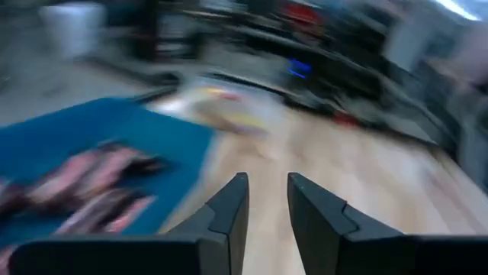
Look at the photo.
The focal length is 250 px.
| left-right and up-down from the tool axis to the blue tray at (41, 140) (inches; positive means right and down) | (-10.5, 2.0) |
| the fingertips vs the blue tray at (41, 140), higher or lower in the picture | lower |
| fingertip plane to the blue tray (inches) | 7.4 |
